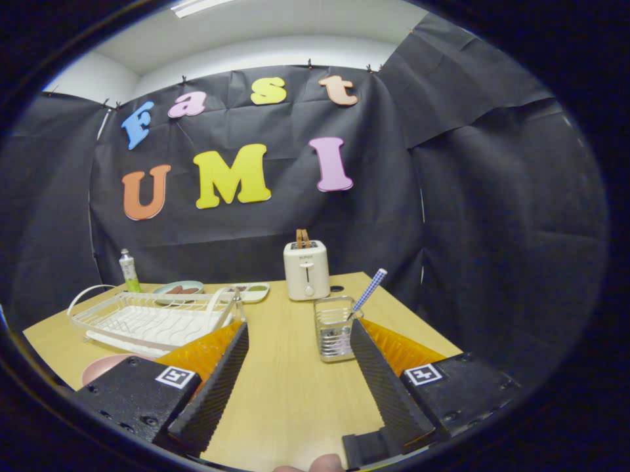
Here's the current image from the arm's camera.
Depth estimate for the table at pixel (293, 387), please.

The range from the camera to the table at pixel (293, 387) is 222 mm.

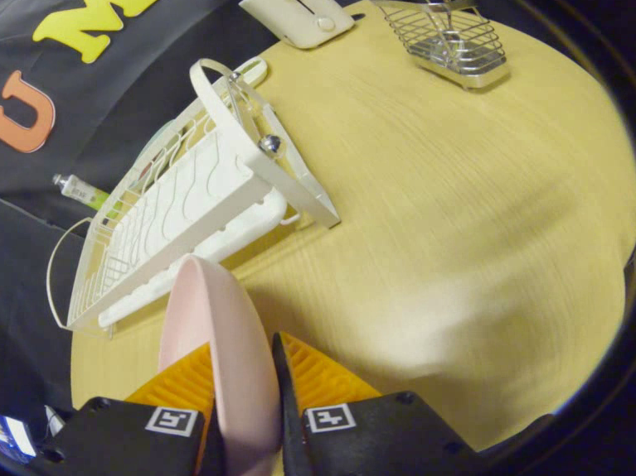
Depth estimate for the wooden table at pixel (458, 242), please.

The range from the camera to the wooden table at pixel (458, 242) is 144 mm.

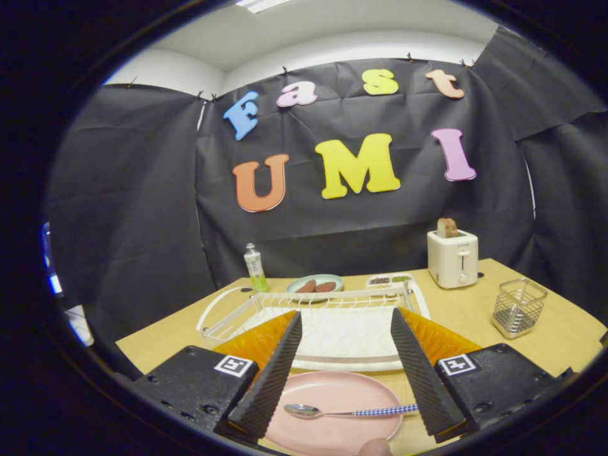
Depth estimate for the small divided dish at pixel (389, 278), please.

The range from the camera to the small divided dish at pixel (389, 278) is 645 mm.

